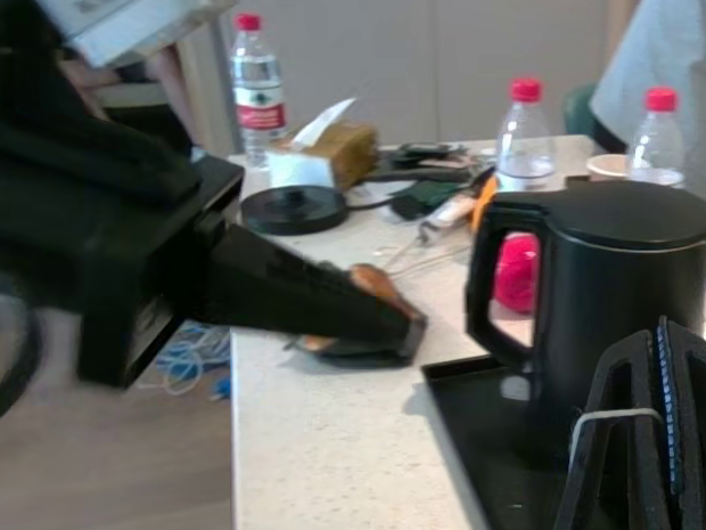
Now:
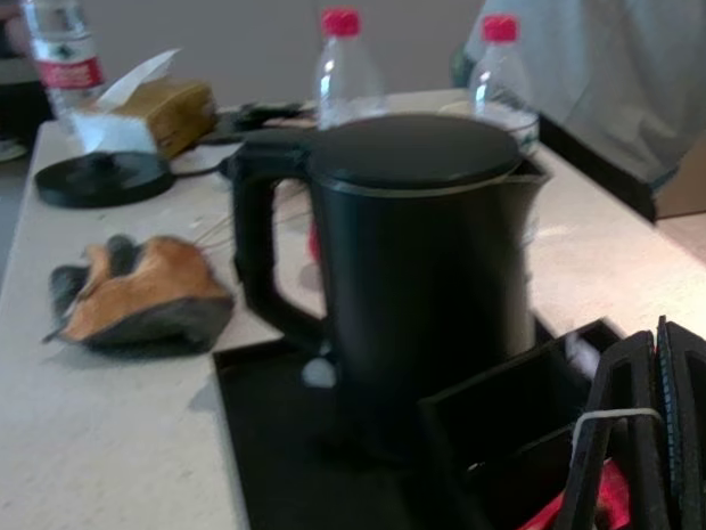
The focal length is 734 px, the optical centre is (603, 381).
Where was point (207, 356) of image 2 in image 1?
[414, 368]
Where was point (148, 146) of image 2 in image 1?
[328, 181]
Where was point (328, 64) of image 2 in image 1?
[511, 124]
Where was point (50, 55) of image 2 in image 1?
[249, 101]
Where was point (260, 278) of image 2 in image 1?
[481, 308]
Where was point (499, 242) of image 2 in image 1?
[692, 291]
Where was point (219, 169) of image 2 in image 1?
[389, 204]
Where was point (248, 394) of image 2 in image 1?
[452, 403]
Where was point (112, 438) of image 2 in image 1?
[348, 432]
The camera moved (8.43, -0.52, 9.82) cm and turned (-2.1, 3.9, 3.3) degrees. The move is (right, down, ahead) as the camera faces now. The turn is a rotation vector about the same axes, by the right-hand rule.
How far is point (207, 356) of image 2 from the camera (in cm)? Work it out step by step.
Same point in image 1: (414, 368)
Lens distortion: small
Without the rotation = (414, 368) rotated by (2.1, -3.9, -3.3) degrees = (358, 353)
Parallax in x = 358 - 207 = 151 px
Pixels from centre = 358 - 603 = -245 px
Depth = (focal length * move right - pixels from centre * move ahead) / parallax = (734 * 8.43 - (-245) * 9.82) / 151 = (6187.62 - (-2405.9)) / 151 = 8593.52 / 151 = 56.9 cm
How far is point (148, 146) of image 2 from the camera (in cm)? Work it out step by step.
Same point in image 1: (328, 181)
Lens distortion: too large to triangulate
Depth by eye ≈ 86.0 cm
